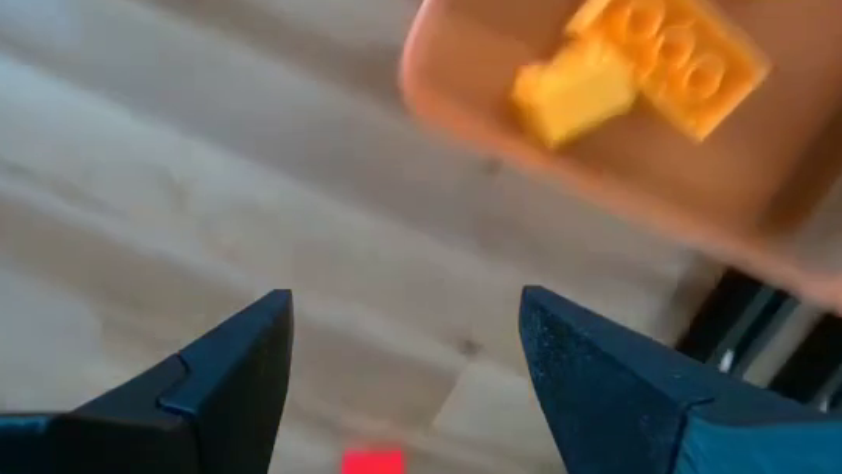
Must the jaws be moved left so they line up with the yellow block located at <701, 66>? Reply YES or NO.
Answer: NO
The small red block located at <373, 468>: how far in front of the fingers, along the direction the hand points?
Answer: around 11 cm
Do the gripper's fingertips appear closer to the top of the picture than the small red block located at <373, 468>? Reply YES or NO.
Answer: YES
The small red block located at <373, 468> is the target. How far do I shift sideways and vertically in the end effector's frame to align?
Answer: 1 cm to the left and 16 cm down
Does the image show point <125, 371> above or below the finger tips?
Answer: below
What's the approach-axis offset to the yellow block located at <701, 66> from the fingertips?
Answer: around 10 cm
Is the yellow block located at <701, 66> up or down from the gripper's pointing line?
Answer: up
